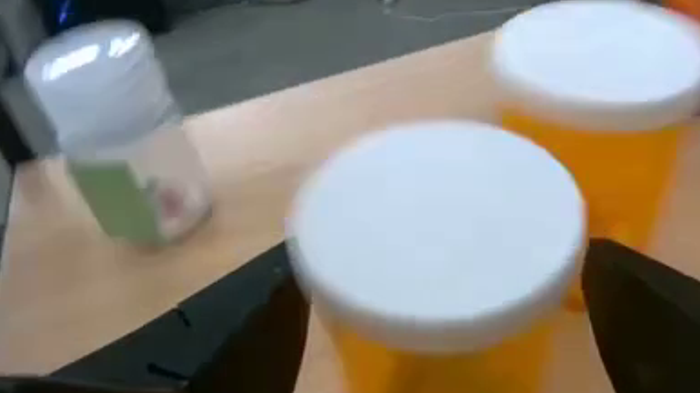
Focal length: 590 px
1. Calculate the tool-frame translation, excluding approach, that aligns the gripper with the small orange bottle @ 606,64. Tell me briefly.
3.6 cm right and 3.4 cm up.
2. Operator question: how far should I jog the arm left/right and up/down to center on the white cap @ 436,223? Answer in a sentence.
Translate 0.3 cm left and 1.9 cm up.
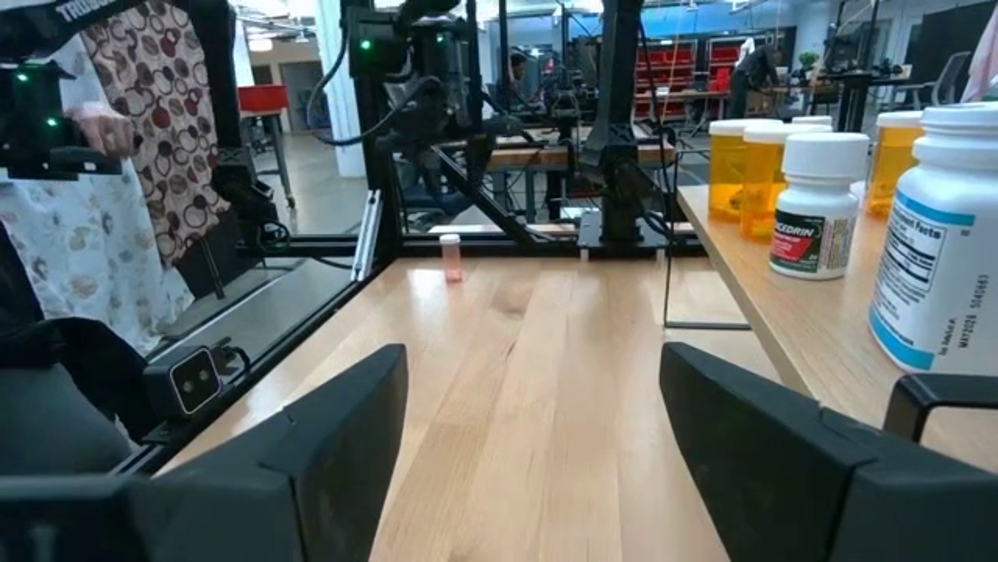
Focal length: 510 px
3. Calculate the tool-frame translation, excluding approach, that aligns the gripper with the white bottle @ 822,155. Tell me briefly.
13.5 cm right and 2.9 cm up.
